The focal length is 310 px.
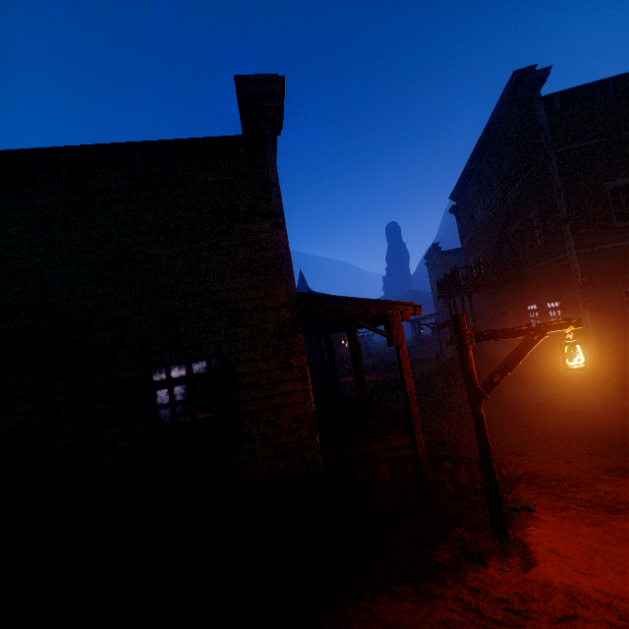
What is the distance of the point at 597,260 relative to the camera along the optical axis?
11.7m

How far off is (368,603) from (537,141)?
1623cm

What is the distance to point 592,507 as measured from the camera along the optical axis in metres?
5.07

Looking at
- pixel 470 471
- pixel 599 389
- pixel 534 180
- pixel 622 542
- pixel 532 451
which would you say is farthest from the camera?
pixel 534 180

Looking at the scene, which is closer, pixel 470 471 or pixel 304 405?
pixel 304 405

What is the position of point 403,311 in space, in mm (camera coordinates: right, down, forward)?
(1664, -64, 5883)

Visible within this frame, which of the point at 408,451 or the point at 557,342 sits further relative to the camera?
the point at 557,342

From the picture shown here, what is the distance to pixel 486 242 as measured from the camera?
20297mm

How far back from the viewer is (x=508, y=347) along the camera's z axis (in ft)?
61.2

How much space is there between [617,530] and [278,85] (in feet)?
29.2

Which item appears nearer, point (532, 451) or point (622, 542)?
point (622, 542)

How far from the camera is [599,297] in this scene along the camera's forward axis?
11.6 metres

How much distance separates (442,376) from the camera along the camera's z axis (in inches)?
706

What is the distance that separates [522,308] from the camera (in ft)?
54.9

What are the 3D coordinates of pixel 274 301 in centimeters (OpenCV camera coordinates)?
(-72, -24, 571)

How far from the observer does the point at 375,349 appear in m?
49.9

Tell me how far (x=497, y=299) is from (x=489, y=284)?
470 cm

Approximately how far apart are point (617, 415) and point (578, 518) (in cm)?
565

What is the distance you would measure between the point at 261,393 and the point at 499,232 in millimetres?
17957

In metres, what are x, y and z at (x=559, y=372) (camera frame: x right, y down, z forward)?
(10.51, 2.51, 13.48)

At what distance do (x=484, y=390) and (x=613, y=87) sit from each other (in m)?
14.9

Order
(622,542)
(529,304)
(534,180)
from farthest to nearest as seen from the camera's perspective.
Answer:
(529,304), (534,180), (622,542)

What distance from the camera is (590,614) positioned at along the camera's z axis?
3371 millimetres
